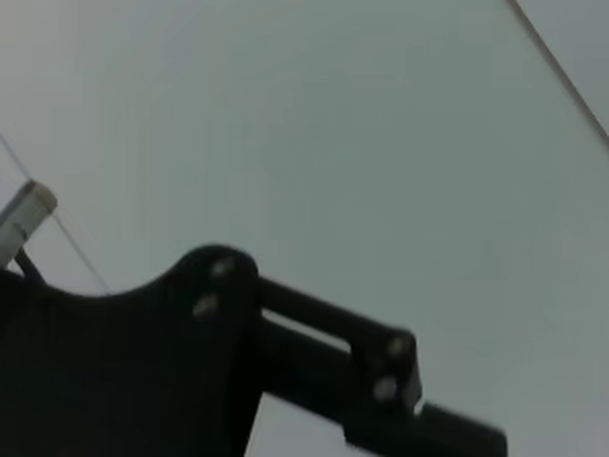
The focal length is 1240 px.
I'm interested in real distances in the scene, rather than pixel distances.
distance between the spot at (491, 304) and the spot at (312, 445) - 0.173 metres.
range to the spot at (76, 21) - 0.691 metres.
real distance the spot at (76, 21) to the spot at (39, 60) - 0.046 metres.
lens-to-spot at (491, 304) distance - 0.583 metres.
the spot at (312, 445) z-depth - 0.706 metres.
camera-to-spot at (80, 175) distance - 0.743 metres.
